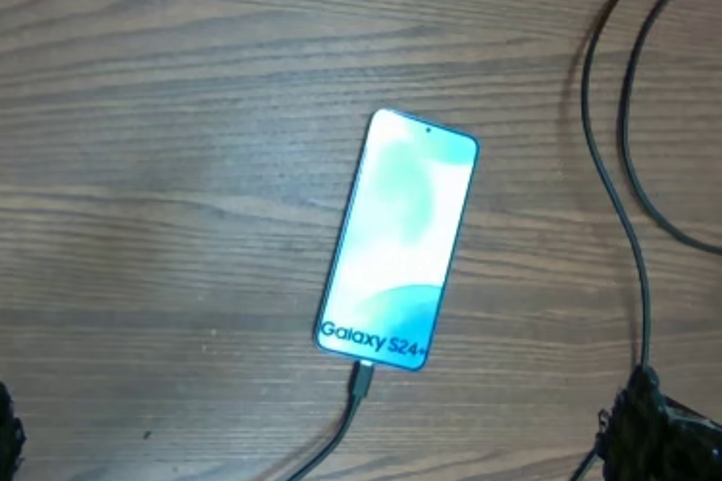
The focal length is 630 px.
### Exercise: find the lateral displacement from the fingertips to the phone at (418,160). Tell me briefly.
Estimate: 2.4 inches right.

### how far forward must the claw go to be level with the phone
Tell me briefly.
Approximately 12.0 inches.

